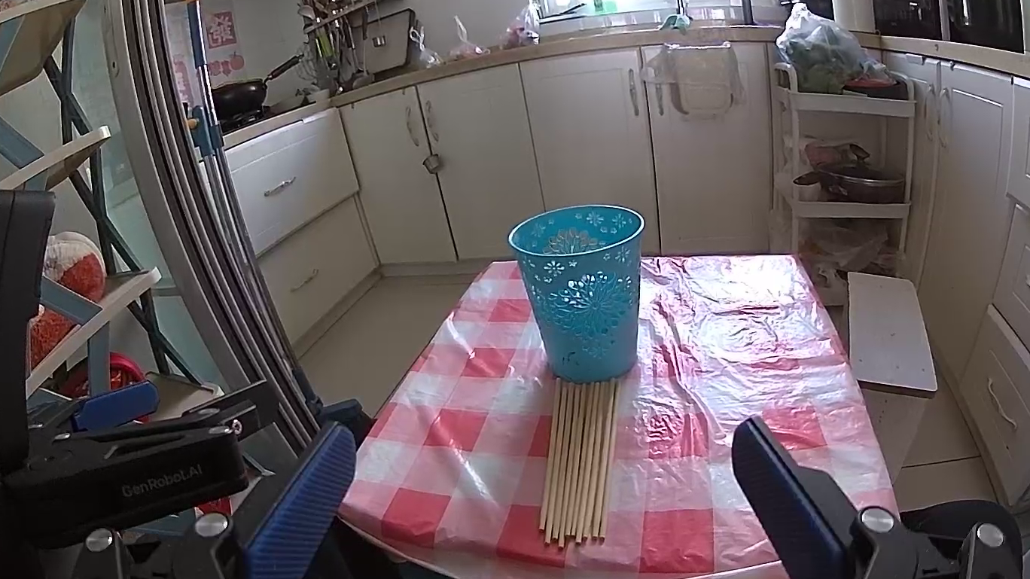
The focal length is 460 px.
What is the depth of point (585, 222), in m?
0.512
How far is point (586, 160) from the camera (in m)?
1.391
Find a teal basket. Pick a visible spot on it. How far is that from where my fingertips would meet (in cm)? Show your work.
Where the fingertips would meet: pixel (548, 424), depth ≈ 12.9 cm
Teal basket: pixel (580, 257), depth ≈ 40.2 cm
Forward = object depth − fingertip depth = 40.2 − 12.9 = 27.3 cm
Right of the fingertips ≈ 3.0 cm
Down from the fingertips ≈ -7.1 cm
Straight-line distance = √(forward² + right² + down²) = √(27.3² + 3.0² + (-7.1)²) = 28.4 cm
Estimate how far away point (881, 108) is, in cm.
83.2
